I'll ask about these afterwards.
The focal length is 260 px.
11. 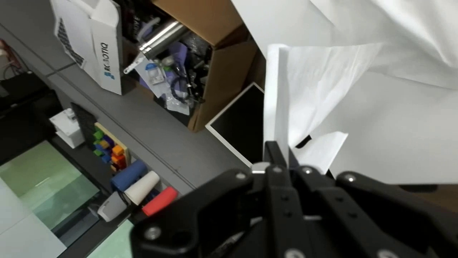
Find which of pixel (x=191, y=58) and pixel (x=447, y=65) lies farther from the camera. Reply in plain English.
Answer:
Of the pair pixel (x=191, y=58) and pixel (x=447, y=65), the one farther out is pixel (x=191, y=58).
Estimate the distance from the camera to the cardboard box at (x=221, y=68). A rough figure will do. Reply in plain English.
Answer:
The camera is separated from the cardboard box at (x=221, y=68) by 1.09 m.
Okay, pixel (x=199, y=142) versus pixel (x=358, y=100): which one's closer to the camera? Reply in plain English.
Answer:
Between pixel (x=199, y=142) and pixel (x=358, y=100), the one closer to the camera is pixel (x=358, y=100).
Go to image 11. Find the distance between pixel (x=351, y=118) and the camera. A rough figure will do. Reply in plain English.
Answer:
The camera sees pixel (x=351, y=118) at a depth of 0.53 m.
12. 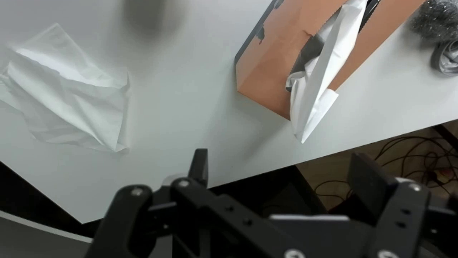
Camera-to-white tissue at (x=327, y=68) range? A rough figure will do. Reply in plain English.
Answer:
The white tissue at (x=327, y=68) lies at roughly 0.28 m from the camera.
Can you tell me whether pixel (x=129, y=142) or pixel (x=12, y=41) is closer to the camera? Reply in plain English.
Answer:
Of pixel (x=129, y=142) and pixel (x=12, y=41), nearest the camera position is pixel (x=12, y=41).
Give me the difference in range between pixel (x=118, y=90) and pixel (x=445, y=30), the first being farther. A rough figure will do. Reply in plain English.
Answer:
Subtracting the depth of pixel (x=445, y=30) from that of pixel (x=118, y=90) gives 0.09 m.
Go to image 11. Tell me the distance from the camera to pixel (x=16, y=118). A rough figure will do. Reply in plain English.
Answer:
From the lens, pixel (x=16, y=118) is about 1.51 m away.
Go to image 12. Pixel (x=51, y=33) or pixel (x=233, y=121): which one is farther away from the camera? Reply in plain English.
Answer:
Comparing pixel (x=51, y=33) with pixel (x=233, y=121), the object at greater depth is pixel (x=233, y=121).
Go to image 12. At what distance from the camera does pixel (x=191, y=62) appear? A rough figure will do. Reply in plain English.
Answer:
Looking through the camera, pixel (x=191, y=62) is about 0.46 m away.
